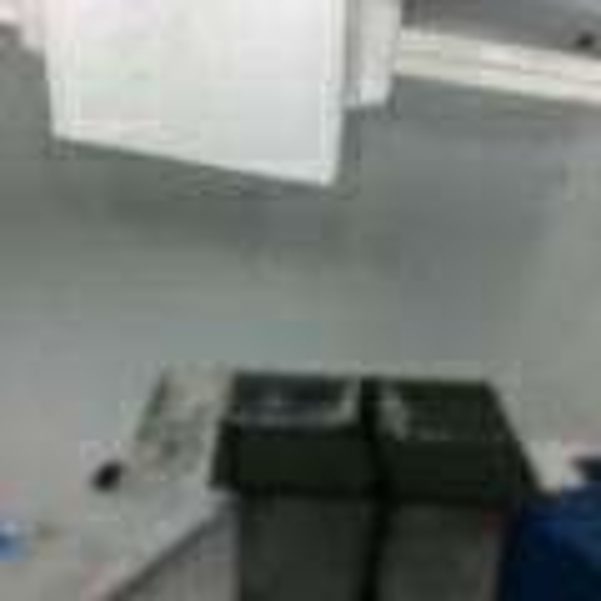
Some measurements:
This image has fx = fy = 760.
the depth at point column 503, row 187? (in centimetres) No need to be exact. 15 centimetres
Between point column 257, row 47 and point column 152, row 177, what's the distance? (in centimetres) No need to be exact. 4 centimetres
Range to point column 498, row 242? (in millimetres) 151 millimetres
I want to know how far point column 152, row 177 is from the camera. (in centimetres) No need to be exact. 14 centimetres
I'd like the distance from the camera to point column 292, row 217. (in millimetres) 148 millimetres
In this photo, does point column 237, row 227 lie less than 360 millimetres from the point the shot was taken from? yep
